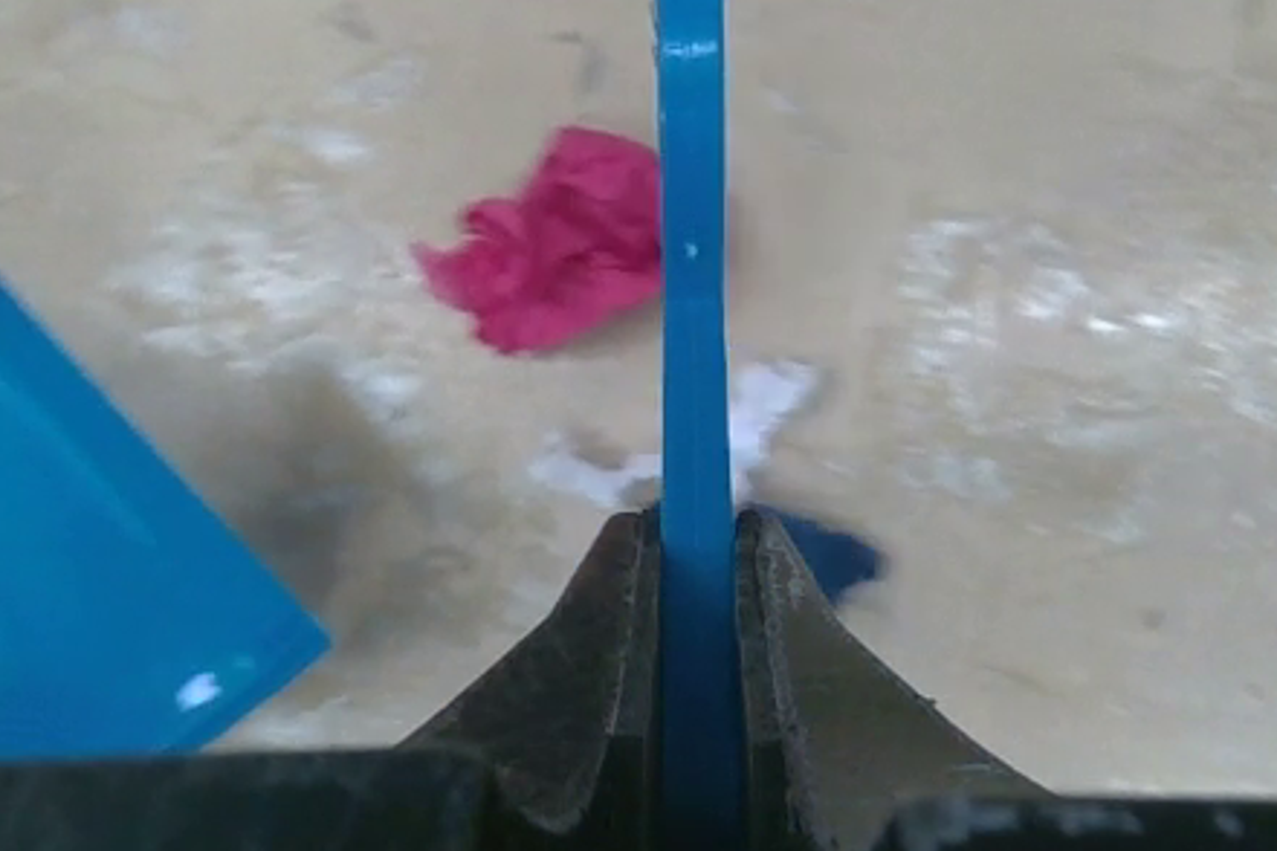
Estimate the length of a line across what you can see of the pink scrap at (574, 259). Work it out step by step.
Actual size: about 4.1 cm
Edges: (519, 192), (618, 313)
Size in pixels = sqrt((618 - 519)^2 + (313 - 192)^2) = 156 px
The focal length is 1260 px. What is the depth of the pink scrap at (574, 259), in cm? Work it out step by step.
Distance = focal length * actual size / size in pixels = 1260 * 4.1 / 156 = 33.1 cm
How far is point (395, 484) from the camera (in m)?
0.357
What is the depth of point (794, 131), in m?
0.337
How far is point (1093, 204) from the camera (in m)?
0.322
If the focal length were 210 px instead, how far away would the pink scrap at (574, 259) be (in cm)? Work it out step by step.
Distance = focal length * actual size / size in pixels = 210 * 4.1 / 156 = 5.5 cm
